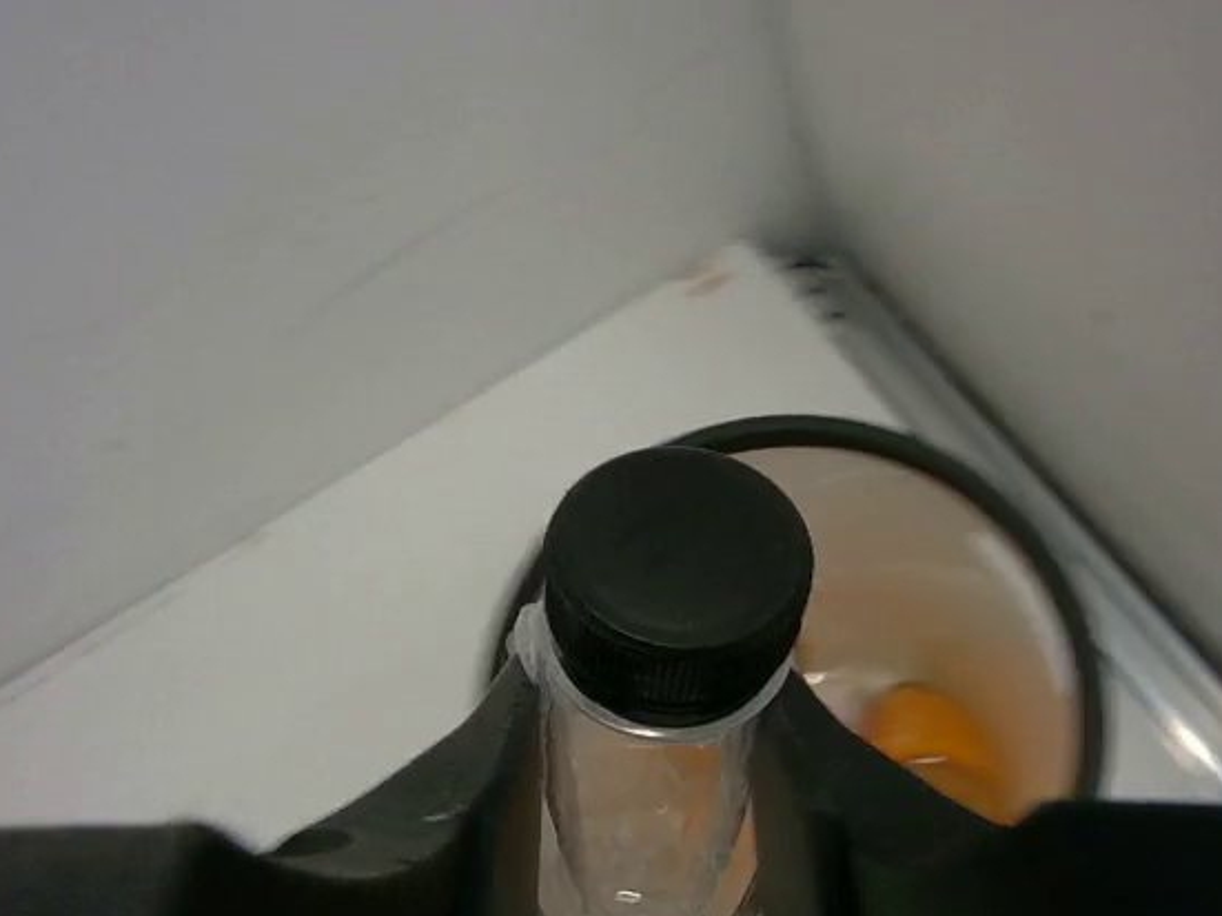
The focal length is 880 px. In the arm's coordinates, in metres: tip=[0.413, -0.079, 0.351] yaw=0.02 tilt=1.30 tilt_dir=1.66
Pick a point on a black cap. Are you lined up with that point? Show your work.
Black cap: at (677, 553)
Spot straight below the gripper: (648, 675)
Offset right in the picture ≈ 0.016 m
Offset up in the picture ≈ 0.000 m
Picture right, in the arm's axes = (cos(yaw), sin(yaw)) = (cos(0.02), sin(0.02)) = (1.000, 0.020)
Picture up, in the arm's axes = (-sin(yaw), cos(yaw)) = (-0.020, 1.000)
Move = offset right × picture right + offset up × picture up = 0.016 × (1.000, 0.020) + 0.000 × (-0.020, 1.000) = (0.016, 0.000) m
Target = tip + move = (0.413, -0.079) + (0.016, 0.000) = (0.429, -0.079) m
Distance to move = √(0.016² + 0.000²) = 0.016 m
Lined up (within 0.02 m)? 0.016 < 0.02, so yes
